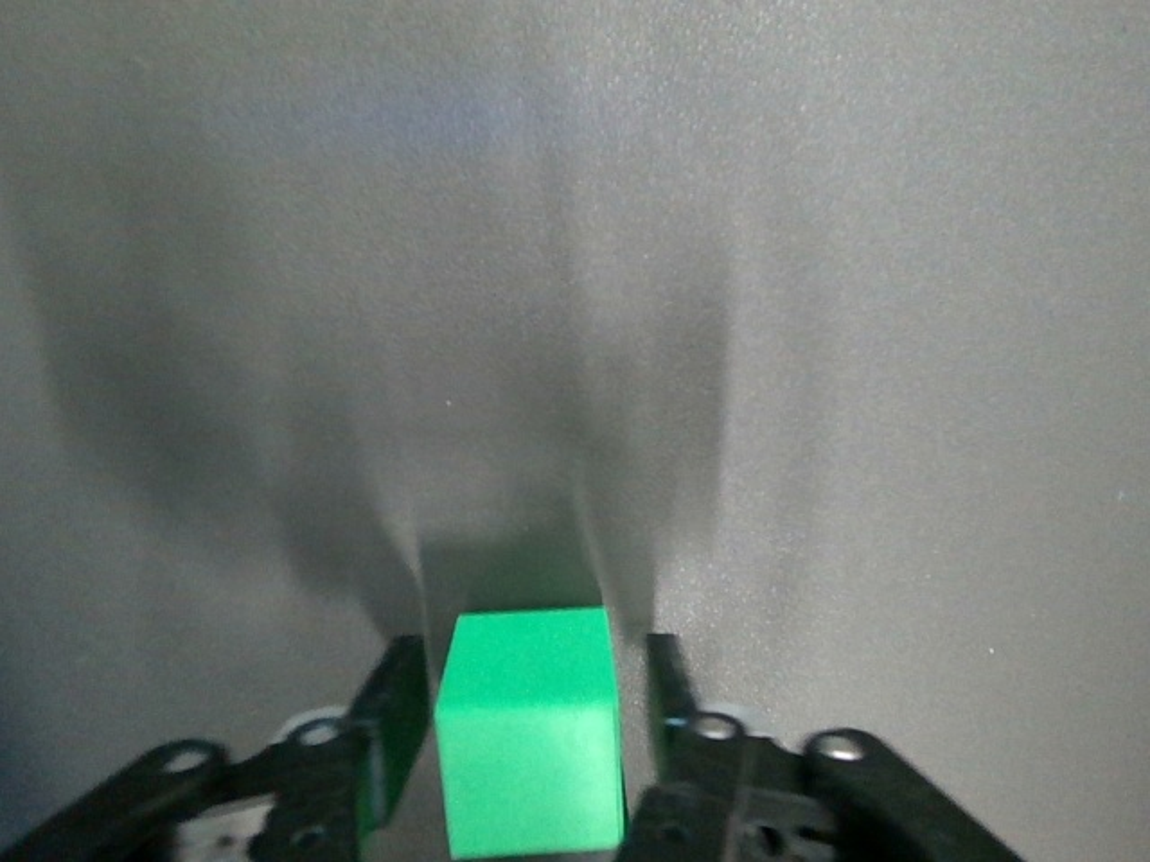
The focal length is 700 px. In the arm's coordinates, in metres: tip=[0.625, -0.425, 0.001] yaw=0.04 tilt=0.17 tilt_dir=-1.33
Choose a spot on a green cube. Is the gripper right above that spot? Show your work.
Green cube: at (530, 730)
Going straight down, the gripper lands at: (536, 701)
Offset right in the image ~ 0.000 m
Offset up in the image ~ 0.016 m (measured in the arm's xy plane; from this camera angle, the point appears below the landing spot)
Image right, in the arm's axes = (cos(yaw), sin(yaw)) = (cos(0.04), sin(0.04)) = (0.999, 0.040)
Image up, in the arm's axes = (-sin(yaw), cos(yaw)) = (-0.040, 0.999)
Move = offset right * image right + offset up * image up = 0.000 * (0.999, 0.040) + 0.016 * (-0.040, 0.999) = (-0.001, 0.016) m
New position = tip + move = (0.625, -0.425) + (-0.001, 0.016) = (0.624, -0.409) m
Length of the move = sqrt((-0.001)**2 + 0.016**2) = 0.016 m
Lined up (within 0.02 m)? 0.016 < 0.02, so yes
